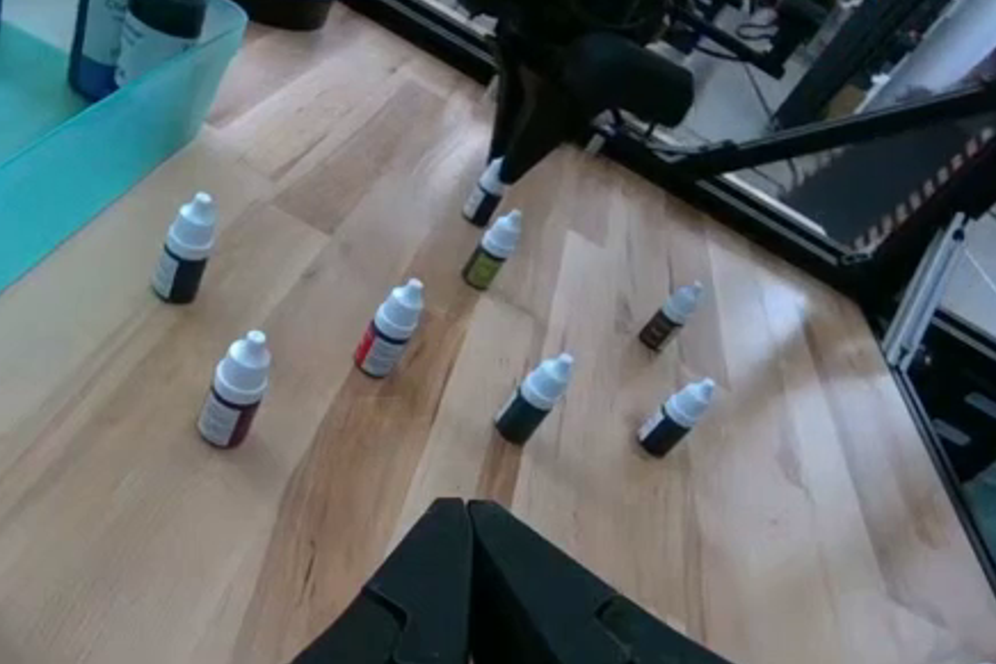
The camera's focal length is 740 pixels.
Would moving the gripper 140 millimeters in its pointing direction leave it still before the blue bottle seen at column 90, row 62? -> Yes.
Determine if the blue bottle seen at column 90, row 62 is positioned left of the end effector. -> Yes.
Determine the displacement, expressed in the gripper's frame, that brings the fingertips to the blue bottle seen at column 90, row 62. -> Left 171 millimeters, then up 94 millimeters, then forward 308 millimeters.
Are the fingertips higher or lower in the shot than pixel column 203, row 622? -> Higher.
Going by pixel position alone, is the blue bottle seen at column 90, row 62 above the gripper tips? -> Yes.
